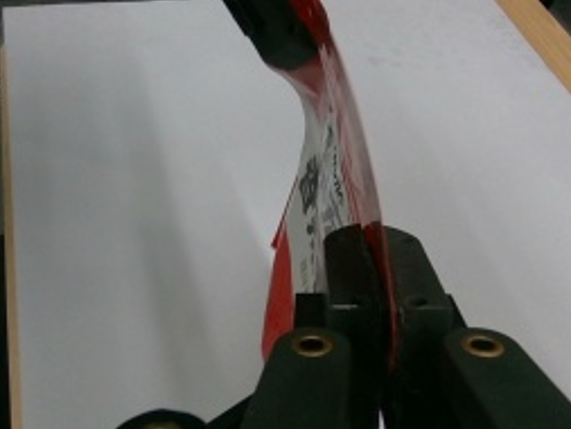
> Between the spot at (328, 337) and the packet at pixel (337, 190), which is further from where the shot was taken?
the packet at pixel (337, 190)
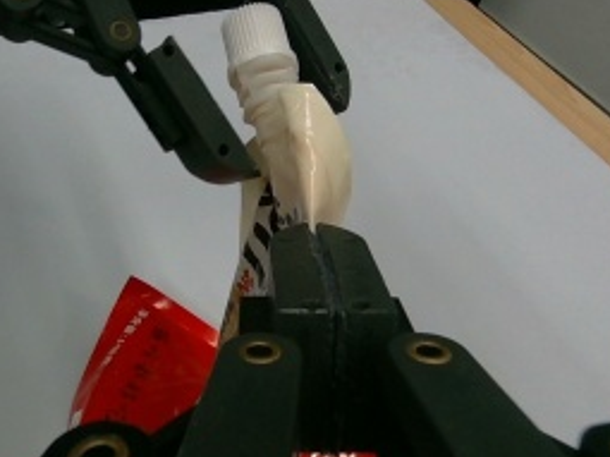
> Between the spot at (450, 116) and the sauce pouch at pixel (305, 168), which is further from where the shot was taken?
the spot at (450, 116)
